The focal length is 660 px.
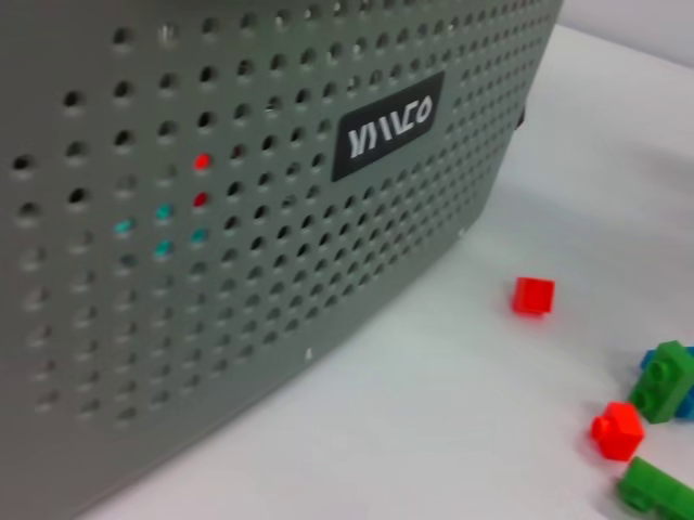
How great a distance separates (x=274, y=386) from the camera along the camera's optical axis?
0.769ft

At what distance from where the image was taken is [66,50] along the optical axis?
0.113 metres

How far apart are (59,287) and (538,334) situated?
0.746 feet

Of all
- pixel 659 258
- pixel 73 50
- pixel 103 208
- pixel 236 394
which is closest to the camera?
pixel 73 50

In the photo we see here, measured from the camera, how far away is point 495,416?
0.849ft

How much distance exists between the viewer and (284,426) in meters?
0.238

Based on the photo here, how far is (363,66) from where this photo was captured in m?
0.180

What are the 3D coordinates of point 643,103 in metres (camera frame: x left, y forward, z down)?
(-0.285, 0.625, -0.152)

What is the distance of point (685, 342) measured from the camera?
321mm

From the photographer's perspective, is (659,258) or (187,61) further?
(659,258)

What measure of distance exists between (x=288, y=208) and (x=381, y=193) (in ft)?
0.166

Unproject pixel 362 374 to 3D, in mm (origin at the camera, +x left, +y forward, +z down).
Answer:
(-9, 266, 44)

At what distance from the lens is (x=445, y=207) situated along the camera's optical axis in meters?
0.288

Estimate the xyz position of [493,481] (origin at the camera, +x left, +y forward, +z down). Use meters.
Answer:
(-0.054, 0.233, 0.076)

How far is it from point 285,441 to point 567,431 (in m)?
0.111

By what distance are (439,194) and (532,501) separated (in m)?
0.123

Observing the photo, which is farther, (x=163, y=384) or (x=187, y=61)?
(x=163, y=384)

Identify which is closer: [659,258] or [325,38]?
[325,38]

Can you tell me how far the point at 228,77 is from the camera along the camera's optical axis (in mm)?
144

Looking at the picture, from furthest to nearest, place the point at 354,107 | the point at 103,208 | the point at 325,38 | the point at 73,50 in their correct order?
the point at 354,107
the point at 325,38
the point at 103,208
the point at 73,50

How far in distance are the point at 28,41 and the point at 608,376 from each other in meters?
0.263

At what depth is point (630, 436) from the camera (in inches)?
9.55

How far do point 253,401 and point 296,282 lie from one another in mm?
48
